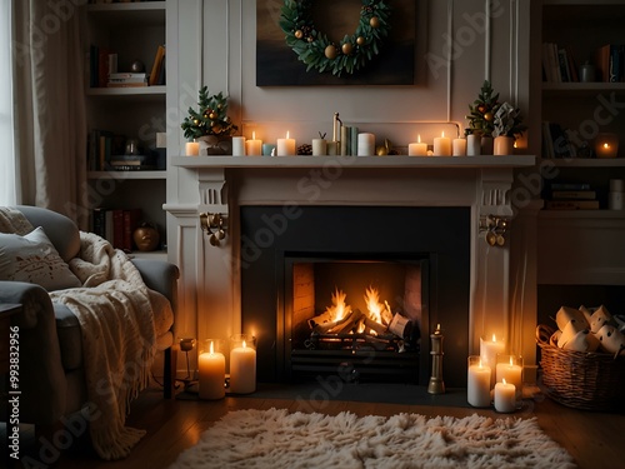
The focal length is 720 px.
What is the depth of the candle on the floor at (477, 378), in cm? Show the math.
Endpoints: (479, 356), (478, 407)
True size ≈ 22.4 cm
Size in pixels = sqrt((479 - 478)^2 + (407 - 356)^2) = 51 px
Distance from the camera = focal length * true size / size in pixels = 720 * 22.4 / 51 = 316.2 cm
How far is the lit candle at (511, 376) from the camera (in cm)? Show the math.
Endpoints: (516, 356), (516, 399)
True size ≈ 19.1 cm
Size in pixels = 399 - 356 = 43 px
Distance from the camera = focal length * true size / size in pixels = 720 * 19.1 / 43 = 319.8 cm
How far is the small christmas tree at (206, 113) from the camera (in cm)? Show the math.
Endpoints: (181, 127), (237, 127)
True size ≈ 26.8 cm
Size in pixels = 237 - 181 = 56 px
Distance from the camera = focal length * true size / size in pixels = 720 * 26.8 / 56 = 344.6 cm
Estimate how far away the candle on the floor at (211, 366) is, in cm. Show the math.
Endpoints: (211, 339), (211, 400)
True size ≈ 27.3 cm
Size in pixels = 400 - 339 = 61 px
Distance from the camera = focal length * true size / size in pixels = 720 * 27.3 / 61 = 322.2 cm
